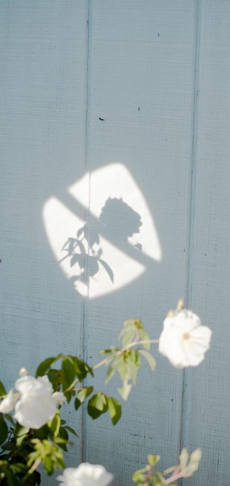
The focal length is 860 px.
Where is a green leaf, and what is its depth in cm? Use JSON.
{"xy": [67, 372], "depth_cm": 113.8}
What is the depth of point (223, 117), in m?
1.336
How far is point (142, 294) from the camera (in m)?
1.421
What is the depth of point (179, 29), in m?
1.346
